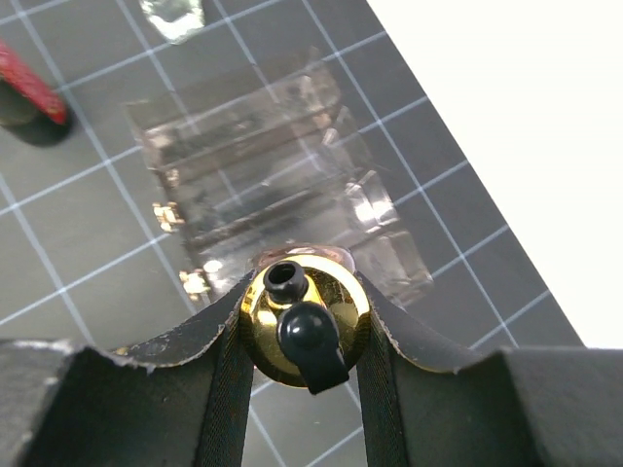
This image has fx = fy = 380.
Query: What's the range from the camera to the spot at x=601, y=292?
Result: 46.3 centimetres
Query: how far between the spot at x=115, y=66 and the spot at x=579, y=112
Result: 52.0 centimetres
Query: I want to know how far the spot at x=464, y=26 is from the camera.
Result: 43.6 centimetres
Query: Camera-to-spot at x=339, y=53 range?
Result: 51.2 centimetres
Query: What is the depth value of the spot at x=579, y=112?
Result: 37.4 centimetres
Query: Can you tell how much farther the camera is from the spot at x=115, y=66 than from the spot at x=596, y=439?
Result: 43.1 centimetres
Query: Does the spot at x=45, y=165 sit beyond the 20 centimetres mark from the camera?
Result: yes
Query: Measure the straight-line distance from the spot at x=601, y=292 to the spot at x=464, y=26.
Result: 36.0 centimetres
